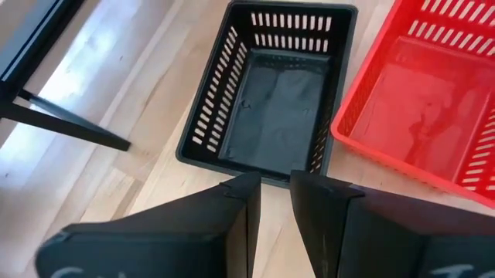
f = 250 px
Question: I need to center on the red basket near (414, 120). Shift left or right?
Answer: Right, I think.

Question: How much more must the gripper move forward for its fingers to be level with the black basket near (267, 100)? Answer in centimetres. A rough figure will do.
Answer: Approximately 15 cm.

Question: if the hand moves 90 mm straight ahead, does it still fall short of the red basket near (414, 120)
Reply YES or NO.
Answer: YES

